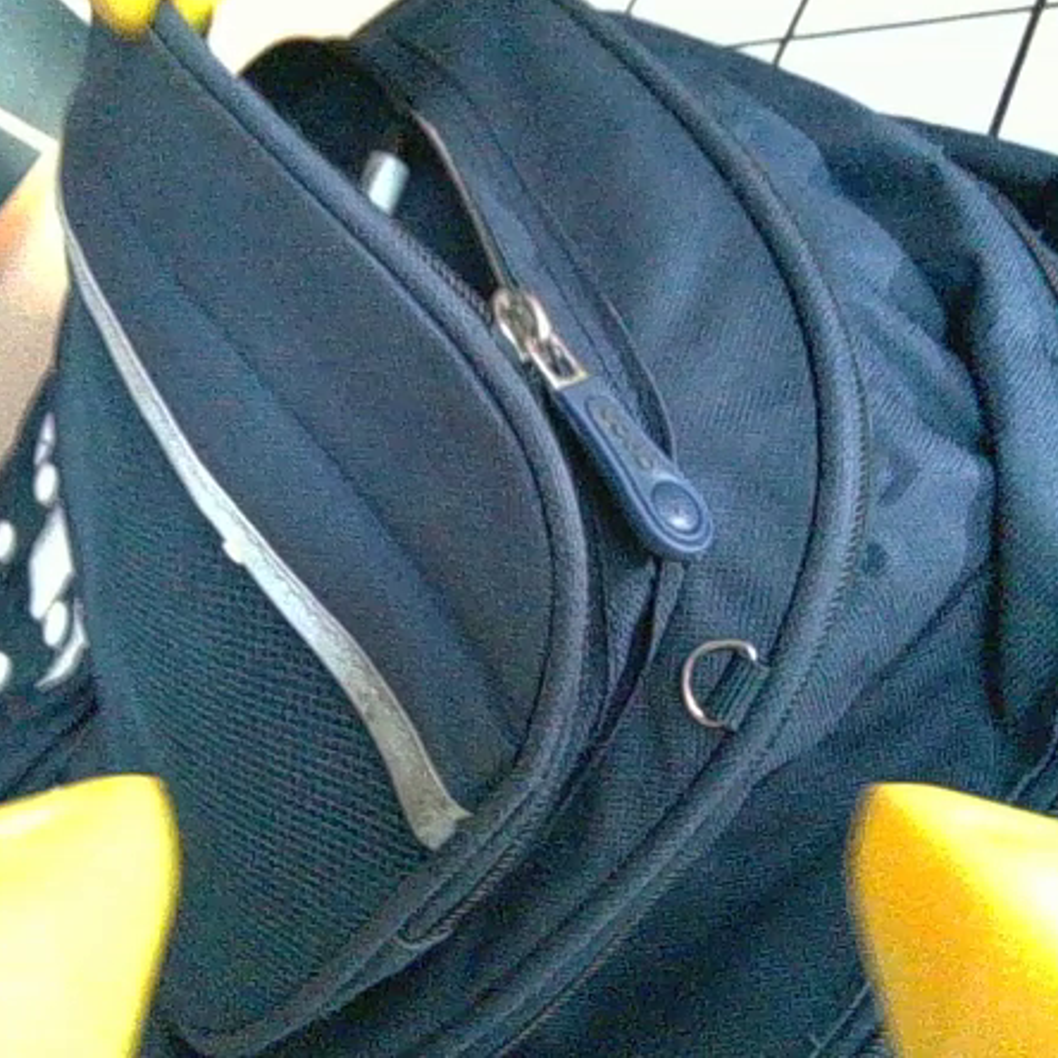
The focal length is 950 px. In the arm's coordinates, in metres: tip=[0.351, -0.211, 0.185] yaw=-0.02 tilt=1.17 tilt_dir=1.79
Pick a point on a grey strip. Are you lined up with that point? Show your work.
Grey strip: at (432, 808)
Going straight down, the gripper lands at: (865, 1038)
Offset right in the picture: about -0.024 m
Offset up in the picture: about 0.014 m
Picture right, in the arm's axes = (cos(yaw), sin(yaw)) = (cos(-0.02), sin(-0.02)) = (1.000, -0.020)
Picture up, in the arm's axes = (-sin(yaw), cos(yaw)) = (0.020, 1.000)
Move = offset right * picture right + offset up * picture up = -0.024 * (1.000, -0.020) + 0.014 * (0.020, 1.000) = (-0.024, 0.014) m
Goal = tip + move = (0.351, -0.211) + (-0.024, 0.014) = (0.327, -0.197) m
Length of the move = sqrt((-0.024)^2 + 0.014^2) = 0.028 m
Lined up (within 0.02 m)? 0.028 >= 0.02, so no
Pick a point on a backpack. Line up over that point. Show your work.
Backpack: at (744, 456)
Going straight down, the gripper lands at: (865, 1038)
Offset right in the picture: about 0.023 m (as if seen from straight overhead; perspective puts the point's pixel left of the landing spot)
Offset up in the picture: about 0.067 m
Picture right, in the arm's axes = (cos(yaw), sin(yaw)) = (cos(-0.02), sin(-0.02)) = (1.000, -0.020)
Picture up, in the arm's axes = (-sin(yaw), cos(yaw)) = (0.020, 1.000)
Move = offset right * picture right + offset up * picture up = 0.023 * (1.000, -0.020) + 0.067 * (0.020, 1.000) = (0.024, 0.067) m
Goal = tip + move = (0.351, -0.211) + (0.024, 0.067) = (0.375, -0.144) m
Length of the move = sqrt(0.024^2 + 0.067^2) = 0.071 m
Lined up before the move (within 0.02 m)? 0.071 >= 0.02, so no
